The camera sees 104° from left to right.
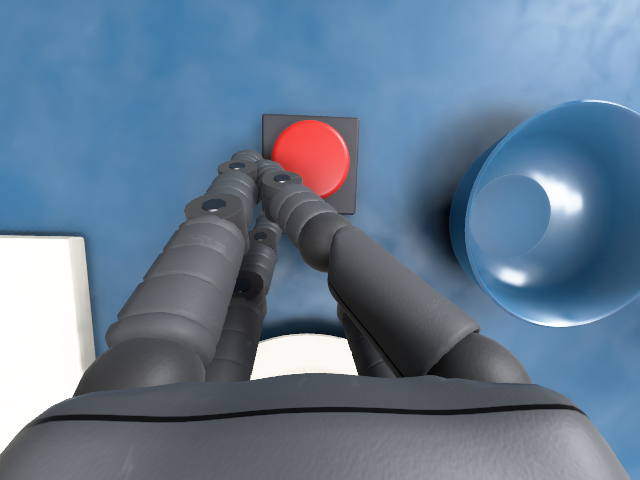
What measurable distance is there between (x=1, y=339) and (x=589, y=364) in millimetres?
425

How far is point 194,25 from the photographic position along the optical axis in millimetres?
156

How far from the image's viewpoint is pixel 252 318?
9.2 centimetres

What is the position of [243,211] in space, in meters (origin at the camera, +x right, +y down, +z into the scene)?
(-0.024, -0.009, 0.081)

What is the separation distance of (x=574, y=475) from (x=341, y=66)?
19.5 cm

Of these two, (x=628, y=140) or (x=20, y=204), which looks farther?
(x=20, y=204)

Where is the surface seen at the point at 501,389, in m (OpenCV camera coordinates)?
(0.026, 0.021, 0.036)

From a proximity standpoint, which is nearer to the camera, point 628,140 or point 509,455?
point 509,455

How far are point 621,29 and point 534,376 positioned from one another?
0.254 meters

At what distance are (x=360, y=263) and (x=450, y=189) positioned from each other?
149 mm

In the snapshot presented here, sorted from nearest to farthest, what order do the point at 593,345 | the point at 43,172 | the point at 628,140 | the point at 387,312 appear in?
the point at 387,312 → the point at 628,140 → the point at 43,172 → the point at 593,345

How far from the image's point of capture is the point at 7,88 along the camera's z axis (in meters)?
0.156

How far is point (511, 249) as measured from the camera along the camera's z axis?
0.586ft

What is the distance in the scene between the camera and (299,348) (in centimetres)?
17.0

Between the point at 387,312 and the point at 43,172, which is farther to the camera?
the point at 43,172

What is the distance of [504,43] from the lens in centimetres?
16.7

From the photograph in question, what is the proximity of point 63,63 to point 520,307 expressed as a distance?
0.315 meters

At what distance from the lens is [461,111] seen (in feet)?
0.561

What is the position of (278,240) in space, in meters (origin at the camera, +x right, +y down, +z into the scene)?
(-0.023, 0.000, 0.138)

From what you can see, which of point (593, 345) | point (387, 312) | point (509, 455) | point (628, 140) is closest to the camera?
point (509, 455)

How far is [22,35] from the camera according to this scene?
5.99 inches

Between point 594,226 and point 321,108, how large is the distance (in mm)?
196

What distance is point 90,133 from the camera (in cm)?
16.1
